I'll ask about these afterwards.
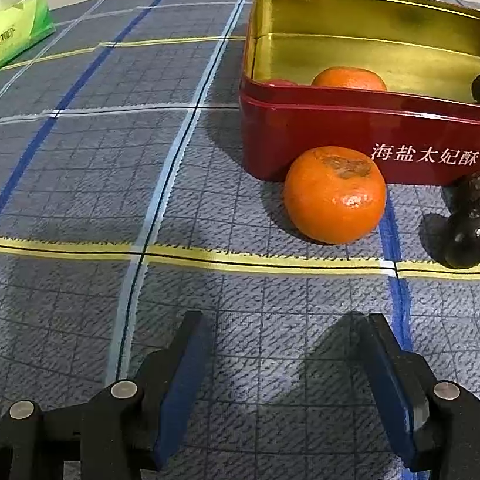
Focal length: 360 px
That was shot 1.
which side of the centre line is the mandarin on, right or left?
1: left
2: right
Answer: 2
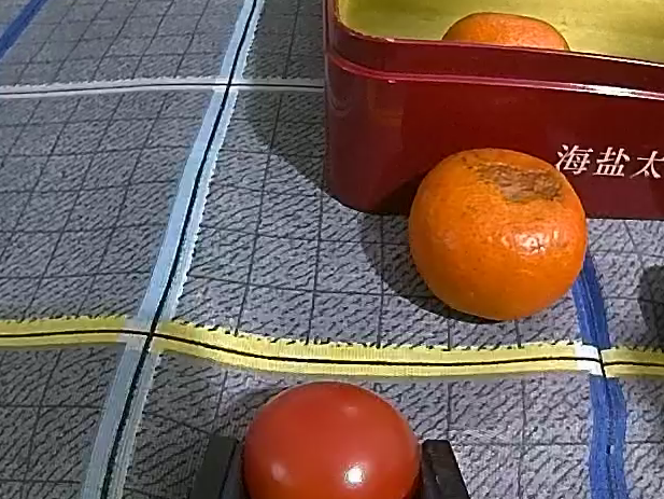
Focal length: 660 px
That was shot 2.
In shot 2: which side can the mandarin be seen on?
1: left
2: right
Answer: 2
